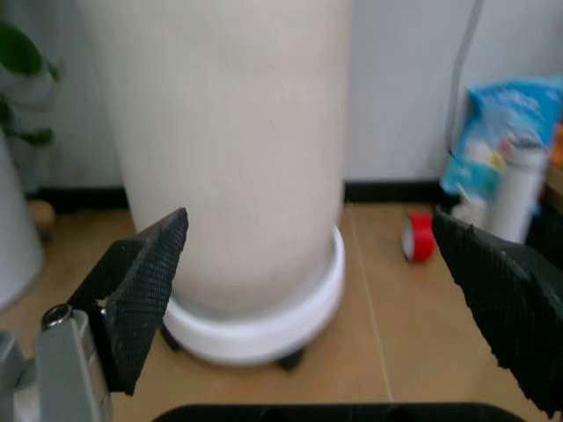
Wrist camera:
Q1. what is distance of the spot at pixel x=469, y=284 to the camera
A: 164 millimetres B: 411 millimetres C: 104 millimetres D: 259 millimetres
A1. C

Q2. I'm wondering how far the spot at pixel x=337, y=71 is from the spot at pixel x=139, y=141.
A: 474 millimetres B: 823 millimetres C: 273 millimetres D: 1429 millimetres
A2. C

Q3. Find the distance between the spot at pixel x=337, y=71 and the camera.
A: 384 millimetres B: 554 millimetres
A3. A

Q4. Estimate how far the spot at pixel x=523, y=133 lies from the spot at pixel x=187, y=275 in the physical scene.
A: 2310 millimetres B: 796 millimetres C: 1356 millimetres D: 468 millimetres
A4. B

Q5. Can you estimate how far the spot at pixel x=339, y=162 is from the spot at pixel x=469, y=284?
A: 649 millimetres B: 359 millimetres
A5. B

